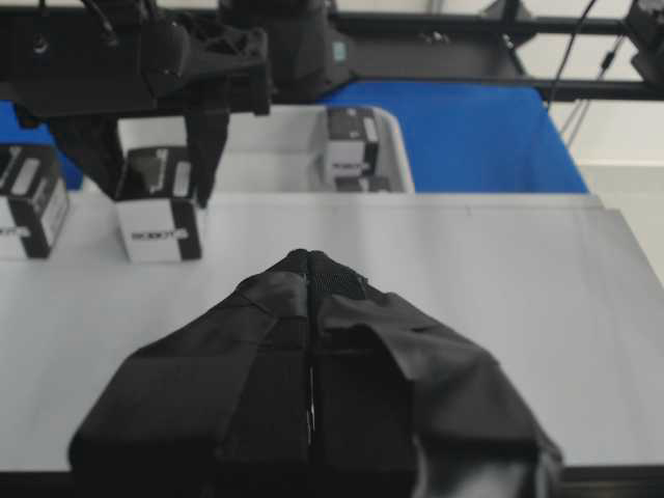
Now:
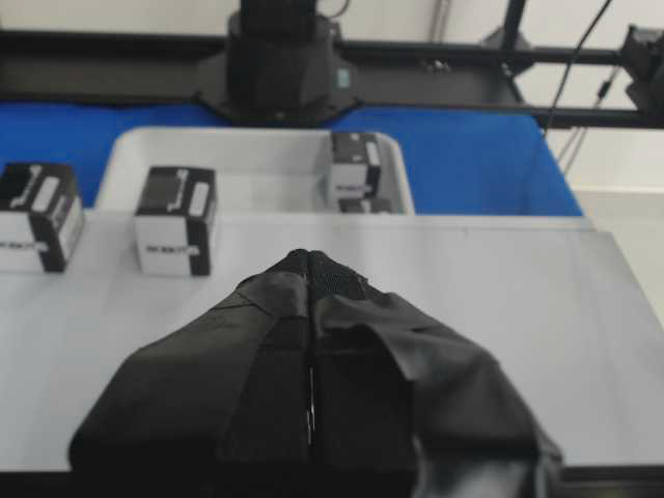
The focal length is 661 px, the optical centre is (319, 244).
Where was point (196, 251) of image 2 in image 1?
[185, 234]
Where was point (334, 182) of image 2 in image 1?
[331, 159]
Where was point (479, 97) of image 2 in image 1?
[480, 69]
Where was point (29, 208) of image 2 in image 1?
[8, 191]
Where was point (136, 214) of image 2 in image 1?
[119, 198]
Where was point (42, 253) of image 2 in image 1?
[24, 238]
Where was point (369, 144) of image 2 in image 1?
[367, 120]
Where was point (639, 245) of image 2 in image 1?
[640, 219]
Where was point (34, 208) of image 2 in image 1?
[14, 191]
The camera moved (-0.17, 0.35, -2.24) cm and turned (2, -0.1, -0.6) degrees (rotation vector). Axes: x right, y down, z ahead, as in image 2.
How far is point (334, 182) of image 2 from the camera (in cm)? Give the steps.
Match in image 1: (331, 159)
Lens distortion: small
Corrected for the turn = (331, 159) rotated by (-2, 0.1, 0.6) degrees = (333, 182)
Disparity in x = 333 - 334 = -1 px, too small to triangulate
Depth by eye ~ 65.7 cm
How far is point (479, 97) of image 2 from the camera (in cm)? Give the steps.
Match in image 1: (480, 69)
Lens distortion: small
Corrected for the turn = (480, 69) rotated by (-2, 0.1, 0.6) degrees = (482, 95)
Disparity in x = 482 - 479 = 3 px, too small to triangulate
Depth by eye ~ 88.1 cm
